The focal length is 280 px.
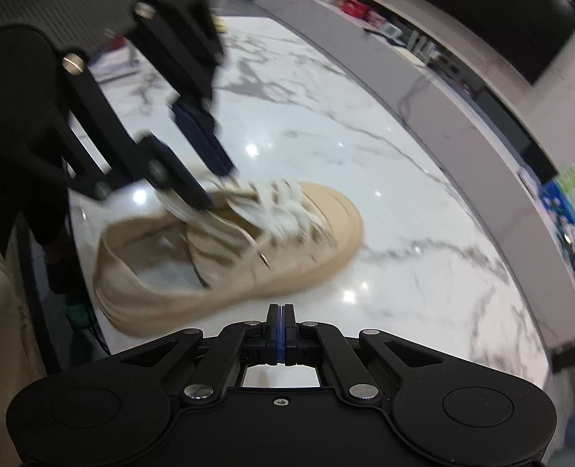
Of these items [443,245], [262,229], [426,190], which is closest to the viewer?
[262,229]

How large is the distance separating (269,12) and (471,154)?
6.526 feet

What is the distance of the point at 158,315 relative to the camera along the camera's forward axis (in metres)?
0.169

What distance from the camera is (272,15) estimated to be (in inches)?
73.28

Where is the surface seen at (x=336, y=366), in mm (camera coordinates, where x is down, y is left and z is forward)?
(37, -14, 72)

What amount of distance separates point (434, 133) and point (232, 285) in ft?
4.930

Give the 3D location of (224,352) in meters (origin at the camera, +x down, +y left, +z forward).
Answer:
(0.037, 0.020, 0.081)

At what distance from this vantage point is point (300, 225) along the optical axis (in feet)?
0.668

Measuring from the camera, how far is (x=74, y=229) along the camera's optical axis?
0.746 ft

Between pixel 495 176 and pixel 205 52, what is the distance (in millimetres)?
1451

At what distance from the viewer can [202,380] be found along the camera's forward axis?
2.41 inches

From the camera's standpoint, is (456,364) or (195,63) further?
(195,63)

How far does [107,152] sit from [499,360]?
20.08 inches

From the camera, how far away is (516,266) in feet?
3.615

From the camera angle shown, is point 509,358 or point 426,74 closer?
point 509,358

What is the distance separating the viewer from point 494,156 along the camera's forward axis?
105.4 cm

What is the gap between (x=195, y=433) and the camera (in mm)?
40
